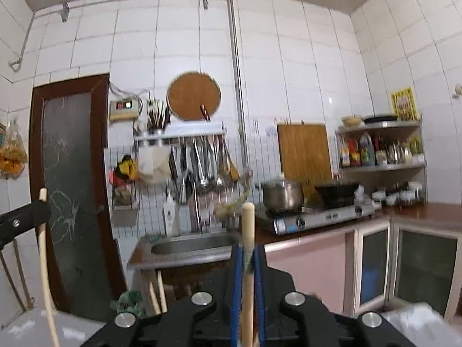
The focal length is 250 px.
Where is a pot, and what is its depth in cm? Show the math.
Pixel: (282, 194)
Edge pixels: (262, 198), (303, 192)
Size in pixels = √((303 − 262)² + (198 − 192)²) = 41 px
Real size ≈ 23.3 cm
Depth = focal length × real size ÷ size in pixels = 250 × 23.3 ÷ 41 = 142.1 cm
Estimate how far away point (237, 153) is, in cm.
169.6
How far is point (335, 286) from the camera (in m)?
1.363
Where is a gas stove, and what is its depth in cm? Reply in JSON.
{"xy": [311, 218], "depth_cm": 130.1}
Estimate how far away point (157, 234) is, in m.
1.512
